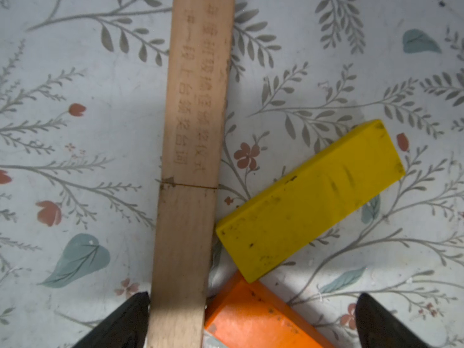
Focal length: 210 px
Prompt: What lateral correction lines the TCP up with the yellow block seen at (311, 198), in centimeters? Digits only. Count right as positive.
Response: +2.6

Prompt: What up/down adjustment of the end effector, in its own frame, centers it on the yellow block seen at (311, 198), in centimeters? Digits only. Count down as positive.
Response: -3.8

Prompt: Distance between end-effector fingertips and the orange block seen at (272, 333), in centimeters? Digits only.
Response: 2.2

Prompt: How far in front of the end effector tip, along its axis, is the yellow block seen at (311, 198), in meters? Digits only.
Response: 0.024

